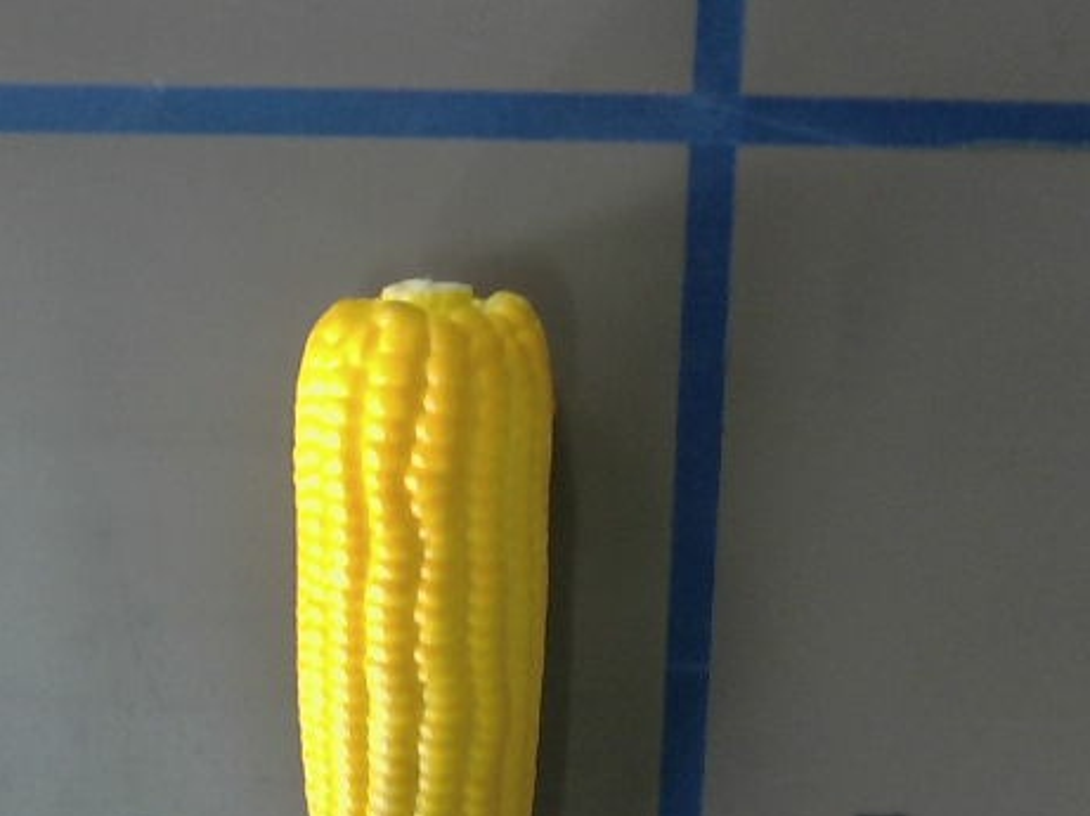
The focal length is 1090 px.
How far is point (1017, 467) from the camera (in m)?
0.23
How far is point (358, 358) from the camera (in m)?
0.19
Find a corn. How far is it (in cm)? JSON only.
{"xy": [422, 445], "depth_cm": 18.7}
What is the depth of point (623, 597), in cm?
23.9
